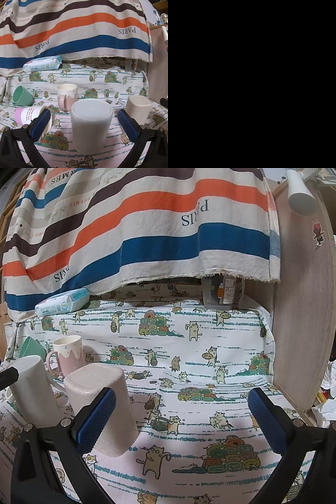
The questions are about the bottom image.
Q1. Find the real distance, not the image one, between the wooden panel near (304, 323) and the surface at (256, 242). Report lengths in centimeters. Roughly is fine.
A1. Looks like 20 cm.

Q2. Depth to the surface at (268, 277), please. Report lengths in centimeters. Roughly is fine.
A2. 29 cm.

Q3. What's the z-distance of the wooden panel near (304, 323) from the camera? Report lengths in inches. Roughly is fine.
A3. About 9 in.

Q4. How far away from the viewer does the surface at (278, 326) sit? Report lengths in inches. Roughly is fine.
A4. Close to 12 in.

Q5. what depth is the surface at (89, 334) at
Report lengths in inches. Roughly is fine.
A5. 16 in from the camera.

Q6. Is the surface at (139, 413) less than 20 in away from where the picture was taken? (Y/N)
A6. Y

